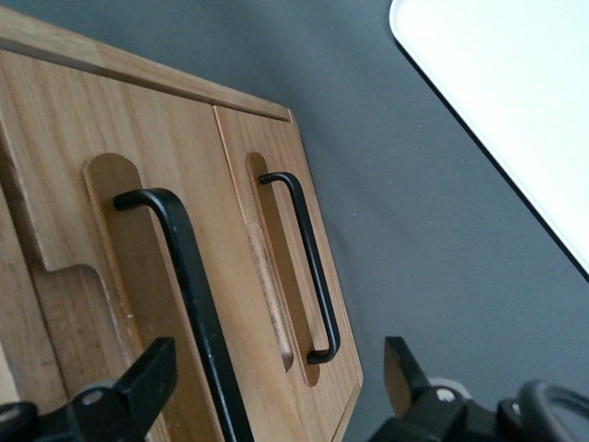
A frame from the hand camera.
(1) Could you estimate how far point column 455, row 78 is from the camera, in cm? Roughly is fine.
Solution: 34 centimeters
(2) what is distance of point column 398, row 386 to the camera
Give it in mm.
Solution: 114 millimeters
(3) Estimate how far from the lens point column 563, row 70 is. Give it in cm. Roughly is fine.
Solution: 31 centimeters
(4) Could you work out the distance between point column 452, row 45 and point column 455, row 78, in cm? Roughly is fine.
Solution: 3 centimeters
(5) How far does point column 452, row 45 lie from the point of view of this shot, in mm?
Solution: 335 millimeters
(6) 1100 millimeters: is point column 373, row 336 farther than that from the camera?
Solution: no
